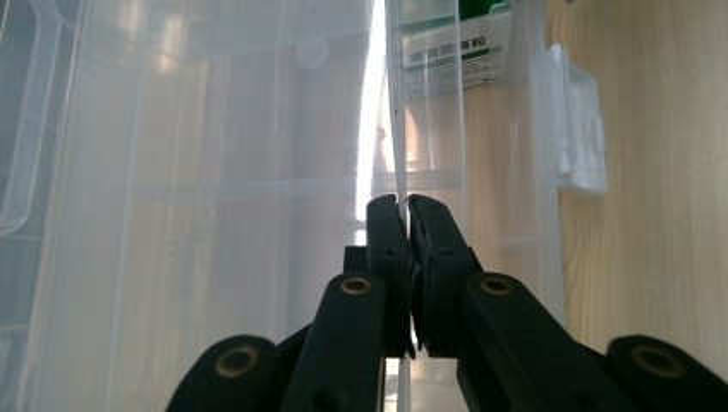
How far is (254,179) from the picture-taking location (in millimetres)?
207

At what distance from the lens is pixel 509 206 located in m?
0.258

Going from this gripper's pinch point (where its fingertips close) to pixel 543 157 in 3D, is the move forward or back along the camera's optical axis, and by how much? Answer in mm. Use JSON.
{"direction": "forward", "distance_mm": 55}

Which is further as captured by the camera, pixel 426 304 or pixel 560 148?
pixel 560 148

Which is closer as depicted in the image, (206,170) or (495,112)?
(206,170)

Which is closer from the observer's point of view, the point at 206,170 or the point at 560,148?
the point at 560,148

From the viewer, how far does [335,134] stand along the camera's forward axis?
192 mm

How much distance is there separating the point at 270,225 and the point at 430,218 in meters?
0.126

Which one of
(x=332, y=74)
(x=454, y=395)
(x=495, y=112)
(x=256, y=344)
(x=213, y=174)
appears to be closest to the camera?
(x=256, y=344)

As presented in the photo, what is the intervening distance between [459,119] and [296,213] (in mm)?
146

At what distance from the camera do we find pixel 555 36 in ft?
0.868

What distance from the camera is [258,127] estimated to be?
0.688 ft

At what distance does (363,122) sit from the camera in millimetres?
187

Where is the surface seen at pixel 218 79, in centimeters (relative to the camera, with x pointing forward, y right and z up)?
(22.3, -8.7, 7.6)

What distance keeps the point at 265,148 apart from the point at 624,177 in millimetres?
226

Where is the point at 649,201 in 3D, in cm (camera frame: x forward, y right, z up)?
(23.2, 18.1, 0.2)

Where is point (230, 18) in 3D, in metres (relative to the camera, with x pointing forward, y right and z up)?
(0.225, -0.080, 0.114)

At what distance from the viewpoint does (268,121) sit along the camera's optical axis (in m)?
0.208

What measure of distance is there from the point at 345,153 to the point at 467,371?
132mm

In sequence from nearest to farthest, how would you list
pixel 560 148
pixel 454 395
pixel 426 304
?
pixel 426 304, pixel 560 148, pixel 454 395

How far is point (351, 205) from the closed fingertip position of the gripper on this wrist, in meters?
0.075

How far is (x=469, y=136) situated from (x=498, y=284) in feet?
0.709

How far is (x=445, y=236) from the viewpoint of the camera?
0.088 metres

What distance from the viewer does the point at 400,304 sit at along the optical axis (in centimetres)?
8.1

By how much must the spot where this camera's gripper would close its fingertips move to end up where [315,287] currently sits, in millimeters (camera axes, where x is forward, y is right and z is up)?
(76, -35, -35)

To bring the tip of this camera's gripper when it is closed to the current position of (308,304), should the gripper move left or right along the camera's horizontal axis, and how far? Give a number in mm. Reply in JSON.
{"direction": "left", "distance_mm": 39}
